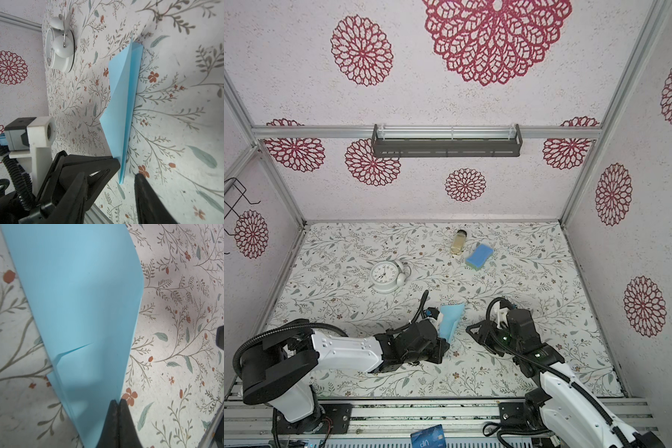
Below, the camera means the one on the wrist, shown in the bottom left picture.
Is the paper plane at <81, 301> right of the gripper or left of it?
left
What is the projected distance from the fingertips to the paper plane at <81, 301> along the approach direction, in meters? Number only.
0.047
